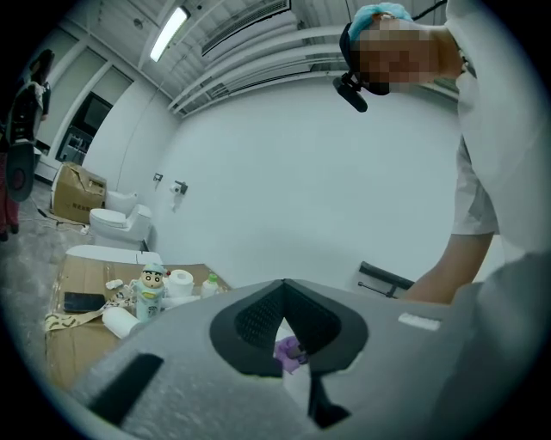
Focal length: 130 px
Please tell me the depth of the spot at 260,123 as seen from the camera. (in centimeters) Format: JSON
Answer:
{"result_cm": 101.5}
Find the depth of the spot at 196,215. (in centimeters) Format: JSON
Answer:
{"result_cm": 101.7}
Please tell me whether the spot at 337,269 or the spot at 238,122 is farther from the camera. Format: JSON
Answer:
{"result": "spot at 238,122"}
